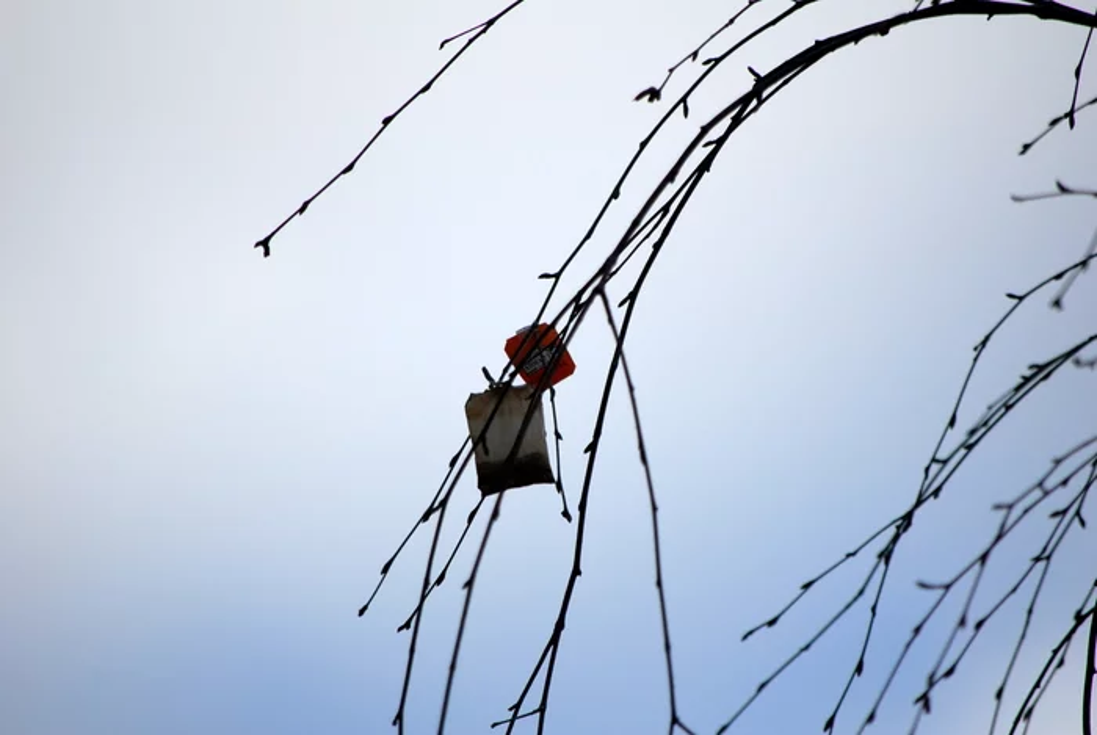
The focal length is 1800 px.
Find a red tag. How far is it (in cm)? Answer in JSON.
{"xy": [539, 354], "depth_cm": 77.0}
